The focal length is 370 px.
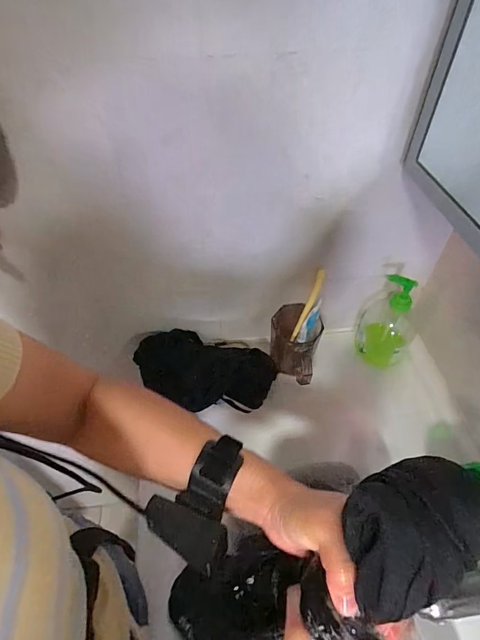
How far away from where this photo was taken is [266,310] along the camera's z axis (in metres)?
0.60

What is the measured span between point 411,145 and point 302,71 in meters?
0.15

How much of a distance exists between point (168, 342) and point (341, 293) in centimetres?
29.6

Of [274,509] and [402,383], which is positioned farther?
[402,383]

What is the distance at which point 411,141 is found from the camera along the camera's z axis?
41.9 cm

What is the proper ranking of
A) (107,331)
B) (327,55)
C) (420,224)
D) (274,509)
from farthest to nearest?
(107,331) > (420,224) > (327,55) > (274,509)

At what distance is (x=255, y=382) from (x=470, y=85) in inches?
17.02

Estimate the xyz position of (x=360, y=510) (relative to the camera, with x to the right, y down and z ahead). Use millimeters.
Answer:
(68, 107, 207)

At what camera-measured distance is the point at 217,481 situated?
30.1cm

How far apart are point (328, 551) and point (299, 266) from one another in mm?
384

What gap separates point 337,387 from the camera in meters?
0.63

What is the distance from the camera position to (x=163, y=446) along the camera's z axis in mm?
313

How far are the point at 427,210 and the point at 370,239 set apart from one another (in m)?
0.08

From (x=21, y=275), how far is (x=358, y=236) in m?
0.47

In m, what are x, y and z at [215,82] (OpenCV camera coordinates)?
(-0.025, -0.242, 0.375)

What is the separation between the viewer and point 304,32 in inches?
12.24

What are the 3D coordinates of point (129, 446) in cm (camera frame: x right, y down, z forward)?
(-9.5, 10.9, 31.6)

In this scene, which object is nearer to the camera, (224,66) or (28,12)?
(28,12)

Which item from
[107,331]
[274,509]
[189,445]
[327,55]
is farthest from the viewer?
[107,331]

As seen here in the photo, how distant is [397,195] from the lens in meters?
0.48

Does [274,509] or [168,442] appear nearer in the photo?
[274,509]

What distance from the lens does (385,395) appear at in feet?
1.99

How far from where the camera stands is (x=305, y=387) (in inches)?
24.58
